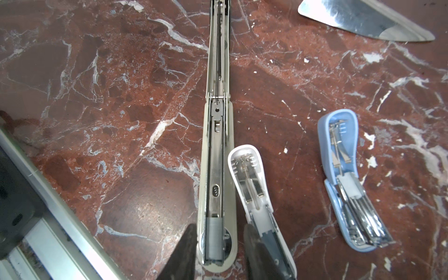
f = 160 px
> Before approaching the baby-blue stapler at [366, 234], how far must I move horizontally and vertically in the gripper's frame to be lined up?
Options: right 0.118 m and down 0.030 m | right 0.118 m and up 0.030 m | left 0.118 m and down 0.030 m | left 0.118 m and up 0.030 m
right 0.118 m and down 0.030 m
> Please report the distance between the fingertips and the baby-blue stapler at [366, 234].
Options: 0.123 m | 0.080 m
0.123 m
